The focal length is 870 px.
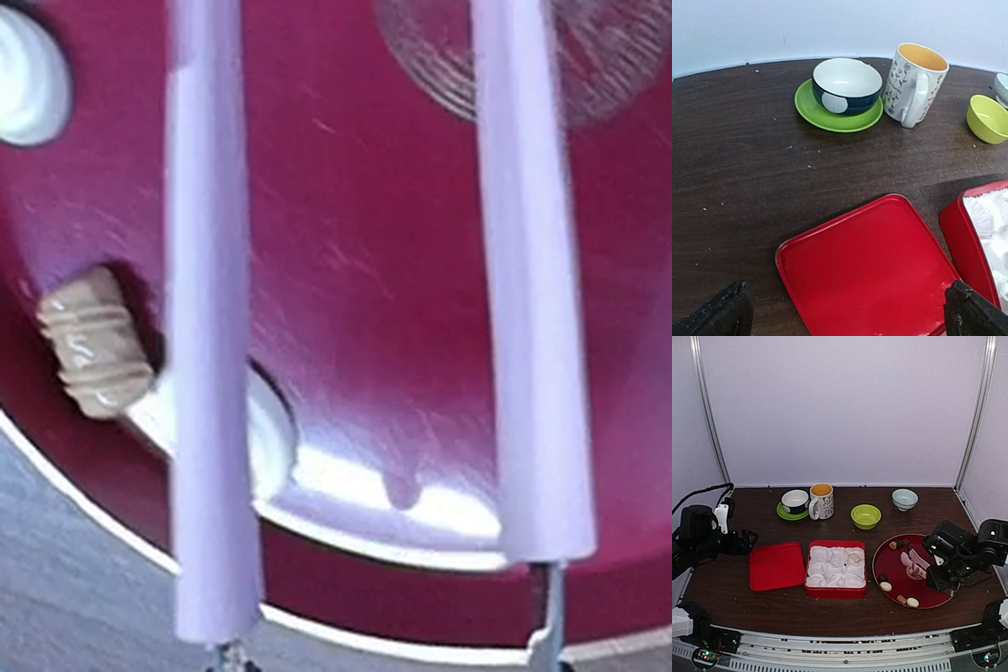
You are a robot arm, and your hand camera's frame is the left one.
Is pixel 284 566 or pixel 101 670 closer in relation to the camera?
pixel 284 566

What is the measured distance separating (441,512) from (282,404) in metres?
0.05

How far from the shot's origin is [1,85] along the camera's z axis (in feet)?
0.58

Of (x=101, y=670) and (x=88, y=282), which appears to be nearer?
(x=88, y=282)

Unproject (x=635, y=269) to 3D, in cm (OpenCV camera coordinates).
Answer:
(6.8, -1.4, 19.0)

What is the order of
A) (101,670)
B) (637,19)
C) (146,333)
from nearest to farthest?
1. (637,19)
2. (146,333)
3. (101,670)

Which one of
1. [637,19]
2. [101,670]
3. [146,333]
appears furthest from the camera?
[101,670]

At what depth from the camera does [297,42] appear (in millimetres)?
185

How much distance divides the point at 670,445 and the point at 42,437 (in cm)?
14.6

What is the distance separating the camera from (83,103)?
19.0 centimetres

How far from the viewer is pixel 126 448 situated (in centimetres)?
19.7

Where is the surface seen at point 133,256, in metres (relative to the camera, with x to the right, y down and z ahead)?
(-0.047, -0.018, 0.196)

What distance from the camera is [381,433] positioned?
20.1cm

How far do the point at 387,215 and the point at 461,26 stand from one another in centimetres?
4.5

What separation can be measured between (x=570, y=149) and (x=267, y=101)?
6.9 centimetres

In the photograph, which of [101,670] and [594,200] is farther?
[101,670]

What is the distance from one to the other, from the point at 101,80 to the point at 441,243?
0.09m

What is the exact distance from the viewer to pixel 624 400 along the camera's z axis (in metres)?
0.20

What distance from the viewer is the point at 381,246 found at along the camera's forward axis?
0.19 meters

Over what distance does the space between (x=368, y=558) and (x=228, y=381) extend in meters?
0.14

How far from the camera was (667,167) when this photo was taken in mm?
185

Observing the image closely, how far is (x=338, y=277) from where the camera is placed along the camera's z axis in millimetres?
194

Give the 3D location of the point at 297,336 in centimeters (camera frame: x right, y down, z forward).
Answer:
(-0.9, 0.0, 19.7)
